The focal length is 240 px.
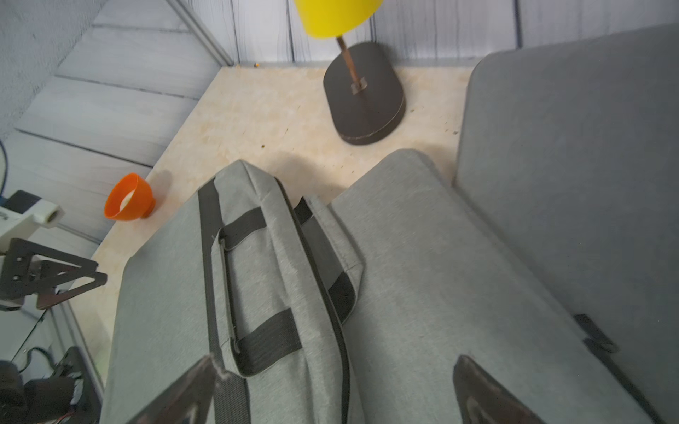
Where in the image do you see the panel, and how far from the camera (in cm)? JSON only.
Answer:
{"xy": [423, 257], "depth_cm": 21.5}

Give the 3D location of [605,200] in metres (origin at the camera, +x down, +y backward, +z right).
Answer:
(-0.016, -0.196, 0.222)

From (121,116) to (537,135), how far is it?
2.709 feet

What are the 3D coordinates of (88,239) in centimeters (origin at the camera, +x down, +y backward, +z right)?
(4.5, -60.7, -63.2)

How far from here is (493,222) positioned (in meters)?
0.224

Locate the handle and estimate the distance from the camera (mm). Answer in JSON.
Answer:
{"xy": [253, 294], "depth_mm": 243}

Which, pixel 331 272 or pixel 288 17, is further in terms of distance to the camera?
pixel 288 17

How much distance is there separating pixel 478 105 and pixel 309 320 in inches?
11.81

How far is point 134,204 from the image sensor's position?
50.7cm

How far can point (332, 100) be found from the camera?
0.411 m

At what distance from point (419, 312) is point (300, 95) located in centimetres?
45.0

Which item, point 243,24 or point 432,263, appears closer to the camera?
point 432,263

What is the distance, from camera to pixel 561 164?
0.218 meters

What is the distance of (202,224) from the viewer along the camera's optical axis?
1.083ft

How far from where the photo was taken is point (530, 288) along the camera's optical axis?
0.578ft

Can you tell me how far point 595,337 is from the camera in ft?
0.532

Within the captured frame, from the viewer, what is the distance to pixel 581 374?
0.484 feet

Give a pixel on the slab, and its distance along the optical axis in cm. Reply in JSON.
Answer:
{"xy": [570, 165], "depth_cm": 21.6}

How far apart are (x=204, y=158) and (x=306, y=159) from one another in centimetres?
29.4

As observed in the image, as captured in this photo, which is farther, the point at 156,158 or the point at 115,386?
the point at 156,158
